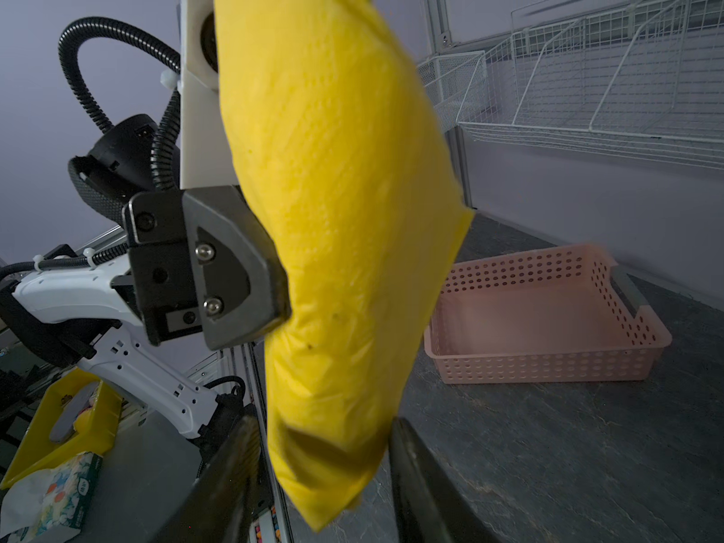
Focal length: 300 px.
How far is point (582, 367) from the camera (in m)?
0.43
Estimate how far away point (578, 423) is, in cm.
41.9
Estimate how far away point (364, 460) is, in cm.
9.1
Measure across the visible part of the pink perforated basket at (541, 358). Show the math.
Physical size: about 22.6 cm
Opposite edges: (545, 248), (548, 382)
Apparent size = sqrt((548 - 545)^2 + (382 - 248)^2) = 134 px
